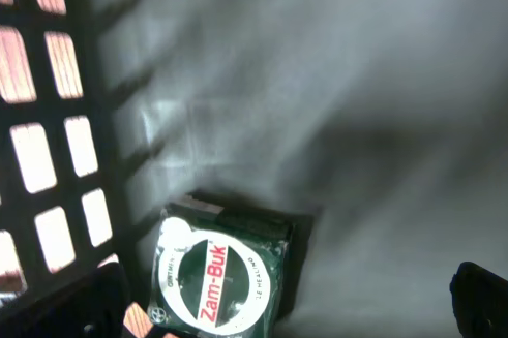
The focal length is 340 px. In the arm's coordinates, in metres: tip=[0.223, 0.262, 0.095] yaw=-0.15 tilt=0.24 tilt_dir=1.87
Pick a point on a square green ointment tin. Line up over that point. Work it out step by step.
Square green ointment tin: pixel (222, 250)
Spot straight below the gripper: (301, 194)
Error right in the image ≈ -0.034 m
Error up in the image ≈ -0.020 m
Image right, in the arm's axes = (cos(yaw), sin(yaw)) = (cos(-0.15), sin(-0.15)) = (0.989, -0.149)
Image up, in the arm's axes = (-sin(yaw), cos(yaw)) = (0.149, 0.989)
Move = error right × image right + error up × image up = -0.034 × (0.989, -0.149) + (-0.020) × (0.149, 0.989) = (-0.037, -0.015) m
Goal = tip + move = (0.223, 0.262) + (-0.037, -0.015) = (0.186, 0.247) m
Distance to move = √((-0.037)² + (-0.015)²) = 0.040 m
Lined up before the move (within 0.02 m)? 0.040 ≥ 0.02, so no
